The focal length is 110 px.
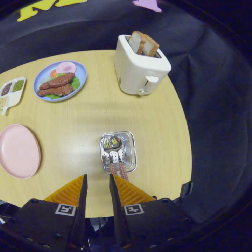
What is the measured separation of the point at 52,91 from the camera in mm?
294

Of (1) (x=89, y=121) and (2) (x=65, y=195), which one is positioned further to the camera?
(1) (x=89, y=121)

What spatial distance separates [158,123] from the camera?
39.2 cm

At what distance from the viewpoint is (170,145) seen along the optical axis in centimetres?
38.4

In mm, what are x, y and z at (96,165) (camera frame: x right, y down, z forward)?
(-83, 137, 313)

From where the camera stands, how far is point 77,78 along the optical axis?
34.6 cm

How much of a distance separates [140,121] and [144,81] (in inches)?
5.76

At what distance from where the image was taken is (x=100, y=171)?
1.019ft

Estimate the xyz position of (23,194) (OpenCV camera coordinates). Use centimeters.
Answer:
(-35.7, 30.6, 19.8)

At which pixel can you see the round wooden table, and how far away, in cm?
(82, 115), 33.7 cm

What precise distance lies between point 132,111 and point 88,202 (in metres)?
0.381

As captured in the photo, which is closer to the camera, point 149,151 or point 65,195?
point 65,195

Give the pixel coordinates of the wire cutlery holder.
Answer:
(121,152)

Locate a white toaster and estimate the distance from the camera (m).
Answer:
[141, 68], 0.241 m

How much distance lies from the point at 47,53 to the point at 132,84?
21.85 inches

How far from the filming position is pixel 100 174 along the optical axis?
0.308 metres

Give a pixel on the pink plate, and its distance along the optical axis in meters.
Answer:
[18,151], 0.240 meters

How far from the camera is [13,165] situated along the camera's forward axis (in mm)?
217

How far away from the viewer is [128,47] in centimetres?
23.4

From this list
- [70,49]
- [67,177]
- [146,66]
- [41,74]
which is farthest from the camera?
[70,49]

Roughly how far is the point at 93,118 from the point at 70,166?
188 mm
